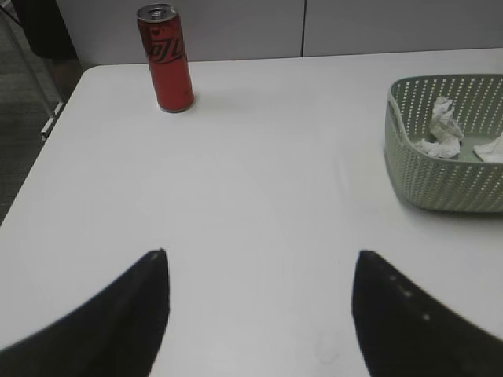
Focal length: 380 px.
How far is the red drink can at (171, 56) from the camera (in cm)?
51.6
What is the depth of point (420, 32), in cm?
68.6
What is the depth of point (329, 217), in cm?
44.7
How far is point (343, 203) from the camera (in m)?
0.463
